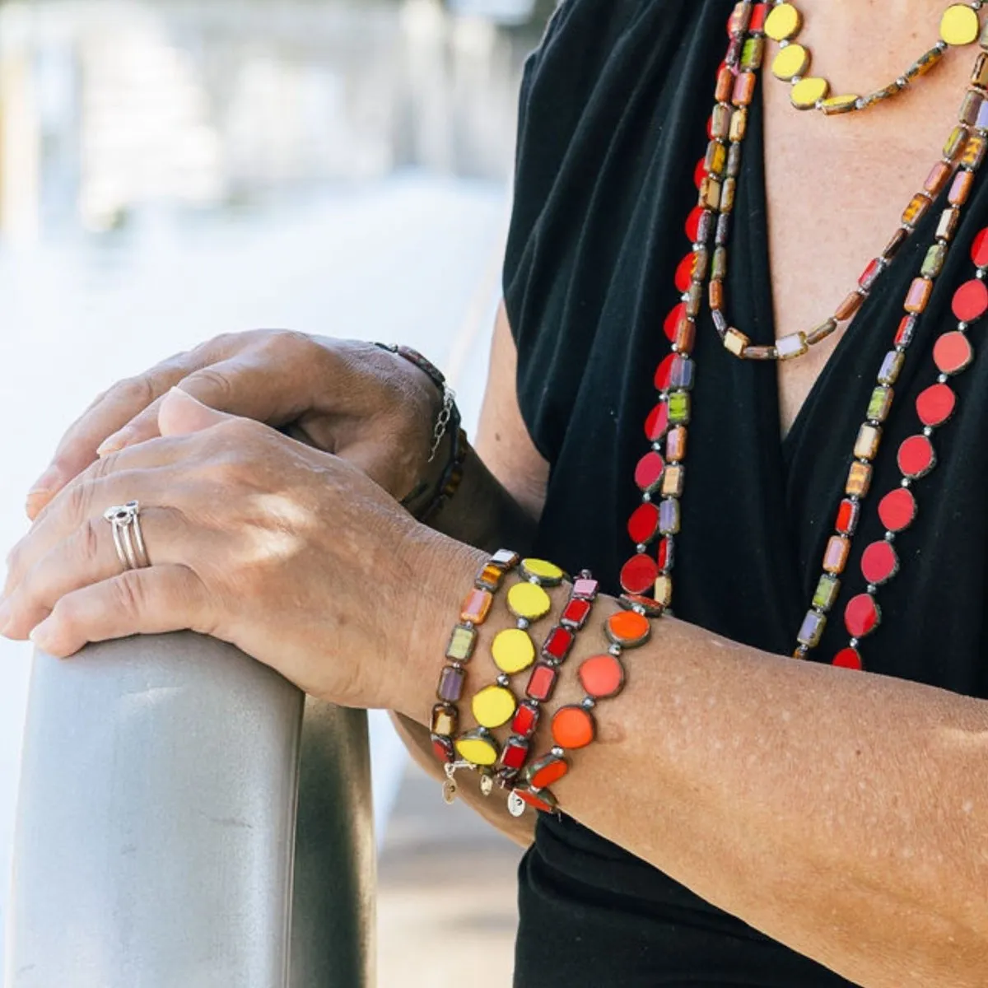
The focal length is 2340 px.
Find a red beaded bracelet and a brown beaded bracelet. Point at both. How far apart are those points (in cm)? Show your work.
Red beaded bracelet: at (581, 713), depth ≈ 60.9 cm
Brown beaded bracelet: at (464, 652), depth ≈ 61.5 cm
Difference in the image plane ≈ 3.4 cm
Depth difference = 61.5 - 60.9 = 0.6 cm
Total distance = √(difference in the image plane² + depth difference²) = √(3.4² + 0.6²) = 3.5 cm
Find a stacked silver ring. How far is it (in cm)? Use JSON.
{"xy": [128, 534], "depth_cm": 61.7}
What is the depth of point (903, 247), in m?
0.697
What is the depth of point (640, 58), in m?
0.786
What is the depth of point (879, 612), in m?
0.672
